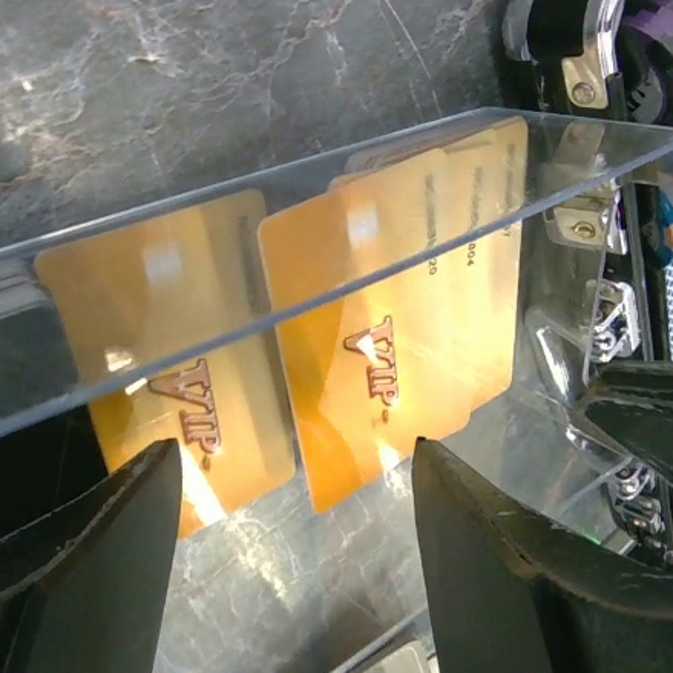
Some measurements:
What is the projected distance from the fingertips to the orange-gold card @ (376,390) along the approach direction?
3cm
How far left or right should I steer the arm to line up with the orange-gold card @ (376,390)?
right 2cm
